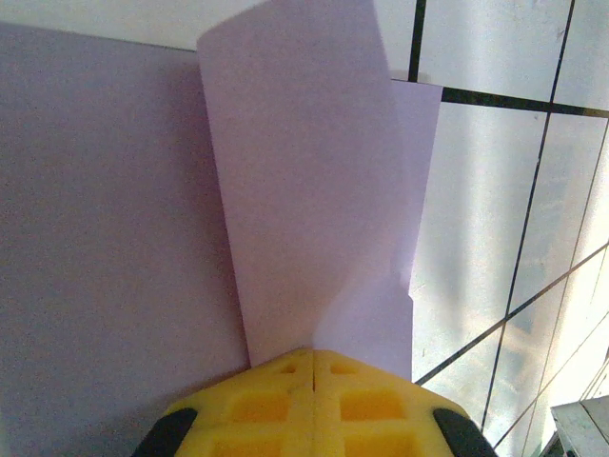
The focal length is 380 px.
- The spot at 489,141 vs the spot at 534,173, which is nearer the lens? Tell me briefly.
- The spot at 489,141, I think.
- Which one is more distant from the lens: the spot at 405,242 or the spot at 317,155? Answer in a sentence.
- The spot at 405,242 is the farther one.
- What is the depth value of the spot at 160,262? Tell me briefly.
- Depth: 6.3 cm.
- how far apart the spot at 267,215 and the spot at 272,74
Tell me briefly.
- Straight line: 2.6 cm.
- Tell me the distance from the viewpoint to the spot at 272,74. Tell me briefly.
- 6.7 cm.
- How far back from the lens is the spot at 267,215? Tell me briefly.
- Somewhere near 7.4 cm.
